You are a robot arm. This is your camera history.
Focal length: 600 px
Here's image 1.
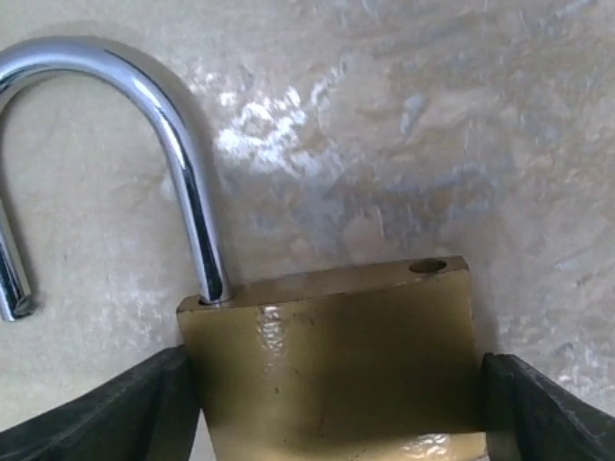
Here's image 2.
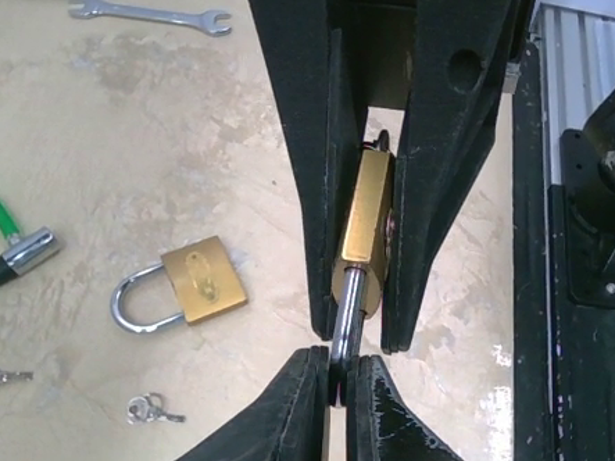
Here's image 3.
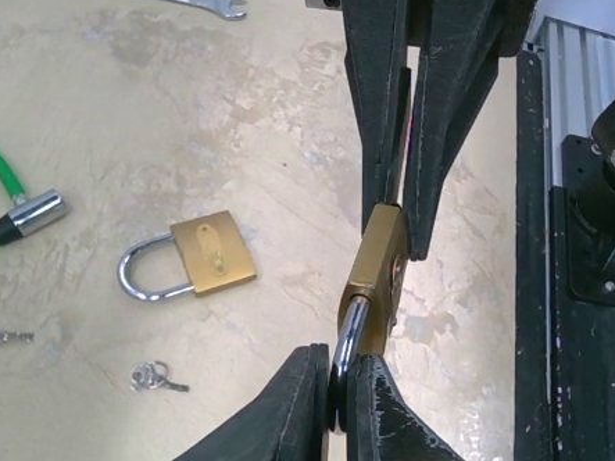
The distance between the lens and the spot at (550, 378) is 48 cm.
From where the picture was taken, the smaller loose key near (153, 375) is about 45 cm away.
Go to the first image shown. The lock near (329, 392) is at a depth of 13 cm.
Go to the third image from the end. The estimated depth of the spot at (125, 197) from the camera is 15 cm.
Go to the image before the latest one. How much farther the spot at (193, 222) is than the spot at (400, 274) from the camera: 39 cm.
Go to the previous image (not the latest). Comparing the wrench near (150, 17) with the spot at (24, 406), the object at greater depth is the wrench near (150, 17).
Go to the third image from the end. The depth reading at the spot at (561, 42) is 13 cm.
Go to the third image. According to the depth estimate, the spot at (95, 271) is 49 cm from the camera.
